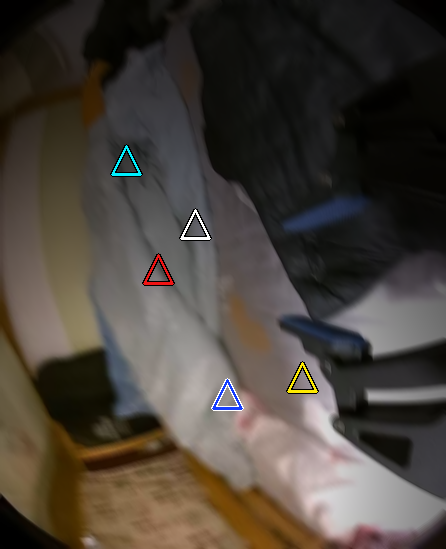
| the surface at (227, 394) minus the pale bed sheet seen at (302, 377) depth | 21.6 centimetres. |
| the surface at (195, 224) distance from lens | 45.0 centimetres. |
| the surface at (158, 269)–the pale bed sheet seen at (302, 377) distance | 39.6 centimetres. |
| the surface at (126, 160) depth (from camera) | 55.9 centimetres. |
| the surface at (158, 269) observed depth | 49.9 centimetres. |
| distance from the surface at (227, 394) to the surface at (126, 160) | 78.5 centimetres. |
